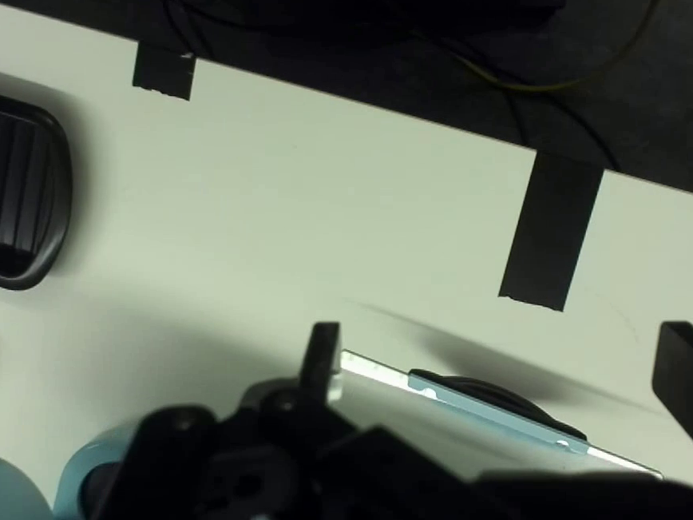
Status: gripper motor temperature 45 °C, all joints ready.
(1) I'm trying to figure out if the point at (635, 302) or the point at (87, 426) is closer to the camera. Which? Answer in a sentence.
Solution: Pretty sure it's the point at (635, 302).
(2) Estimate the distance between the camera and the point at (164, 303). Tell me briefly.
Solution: 51 cm from the camera.
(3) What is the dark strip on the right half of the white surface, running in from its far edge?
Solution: It looks like a strip of black tape.
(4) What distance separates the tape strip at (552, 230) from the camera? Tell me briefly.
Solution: Somewhere near 43 cm.
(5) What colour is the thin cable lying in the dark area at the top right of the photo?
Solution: The most noticeable cable there is yellow.
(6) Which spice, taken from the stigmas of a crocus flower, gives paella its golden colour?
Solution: Saffron
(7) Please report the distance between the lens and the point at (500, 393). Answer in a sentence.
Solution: I'd estimate 45 cm.
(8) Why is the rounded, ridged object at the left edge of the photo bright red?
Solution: It isn't red; the ridged object at the left edge is black.
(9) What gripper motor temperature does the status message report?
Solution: 45 °C
